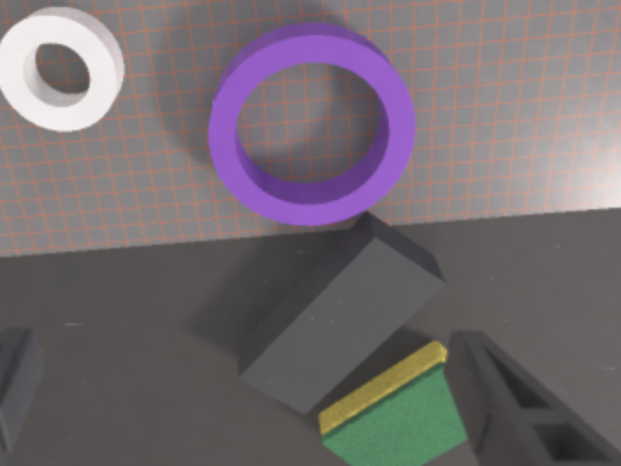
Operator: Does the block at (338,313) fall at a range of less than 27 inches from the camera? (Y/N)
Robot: Y
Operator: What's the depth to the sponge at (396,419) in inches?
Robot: 16.2 inches
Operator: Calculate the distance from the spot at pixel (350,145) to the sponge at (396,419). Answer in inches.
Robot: 7.4 inches
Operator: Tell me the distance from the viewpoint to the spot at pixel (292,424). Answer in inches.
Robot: 17.4 inches
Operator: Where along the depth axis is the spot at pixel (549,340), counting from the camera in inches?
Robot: 16.4 inches
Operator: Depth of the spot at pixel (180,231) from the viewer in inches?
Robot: 13.8 inches
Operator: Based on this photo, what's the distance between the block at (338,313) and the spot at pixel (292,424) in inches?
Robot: 5.0 inches
